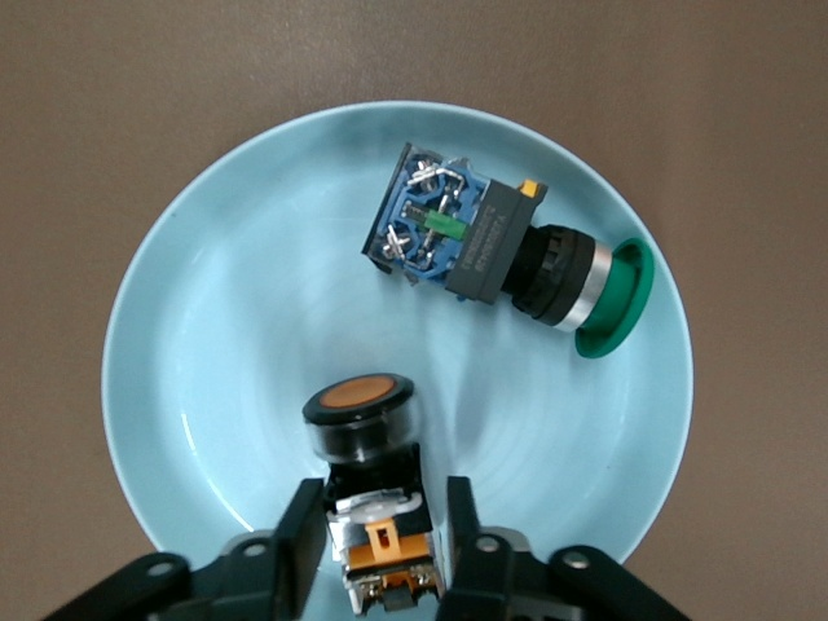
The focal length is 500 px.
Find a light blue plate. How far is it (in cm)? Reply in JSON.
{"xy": [251, 304], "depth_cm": 16.8}
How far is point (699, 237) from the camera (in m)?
0.172
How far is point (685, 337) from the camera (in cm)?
15.5
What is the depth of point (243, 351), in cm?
17.1
